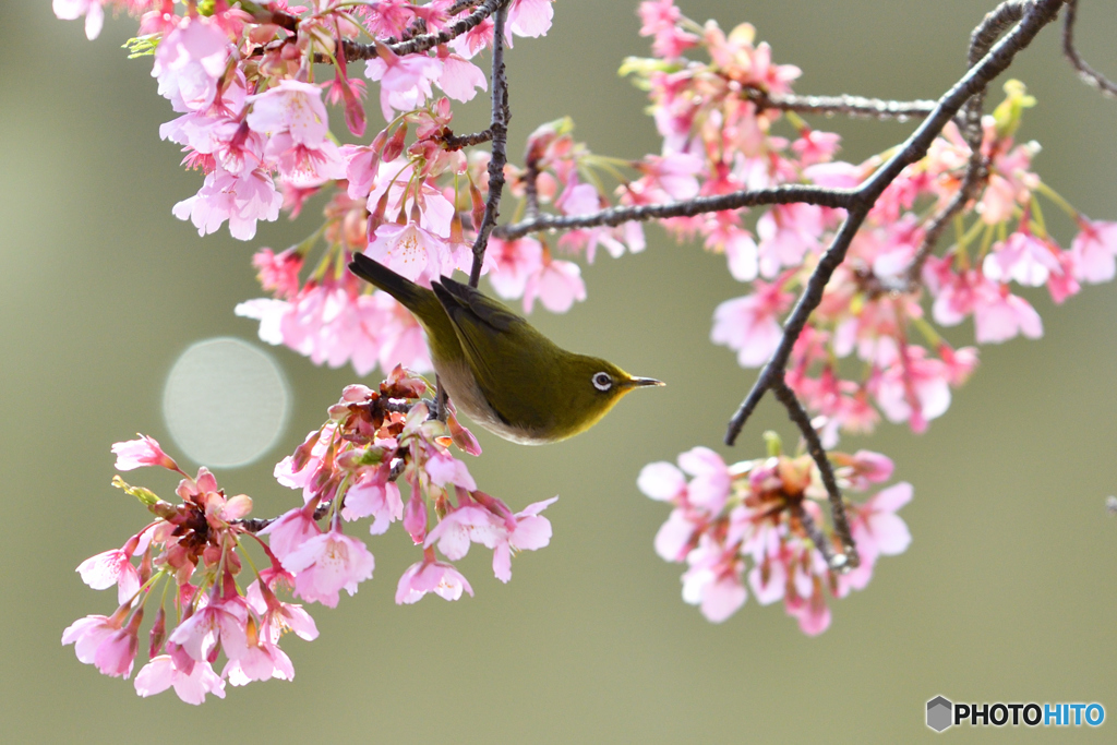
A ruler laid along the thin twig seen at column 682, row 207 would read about 127 millimetres.
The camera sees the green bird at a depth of 385 millimetres.
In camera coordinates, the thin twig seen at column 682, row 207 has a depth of 382 millimetres.
